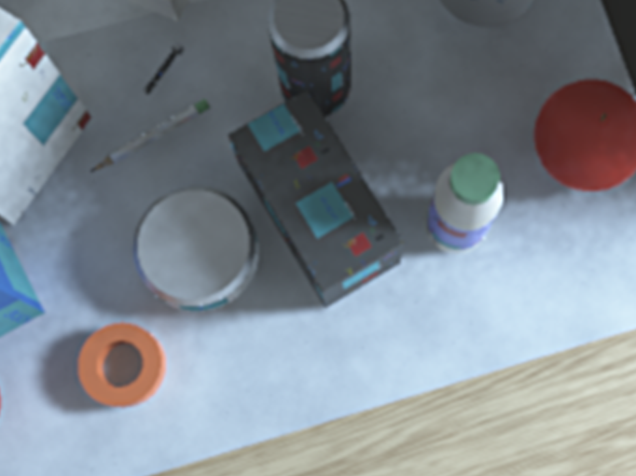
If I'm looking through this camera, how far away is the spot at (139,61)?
85.4 centimetres

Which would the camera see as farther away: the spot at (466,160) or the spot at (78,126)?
The spot at (78,126)

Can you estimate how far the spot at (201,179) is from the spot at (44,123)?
12.1 centimetres

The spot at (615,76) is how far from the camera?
84.0 centimetres

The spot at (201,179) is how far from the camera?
83.4 centimetres

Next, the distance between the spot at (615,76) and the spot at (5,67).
44.2 centimetres

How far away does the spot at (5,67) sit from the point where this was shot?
68.1 centimetres

